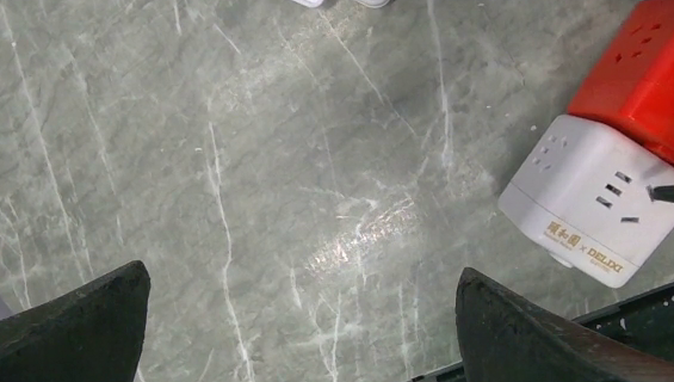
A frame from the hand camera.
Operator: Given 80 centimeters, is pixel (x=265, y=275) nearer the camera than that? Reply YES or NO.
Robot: YES
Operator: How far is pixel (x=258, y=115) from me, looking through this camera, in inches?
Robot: approx. 11.3 inches
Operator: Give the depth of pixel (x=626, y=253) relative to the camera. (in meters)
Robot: approx. 0.227 meters
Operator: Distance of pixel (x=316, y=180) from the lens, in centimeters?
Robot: approx. 29.5 centimeters
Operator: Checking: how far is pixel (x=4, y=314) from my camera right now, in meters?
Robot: approx. 0.355 meters
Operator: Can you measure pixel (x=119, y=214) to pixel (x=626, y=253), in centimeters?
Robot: approx. 27.6 centimeters
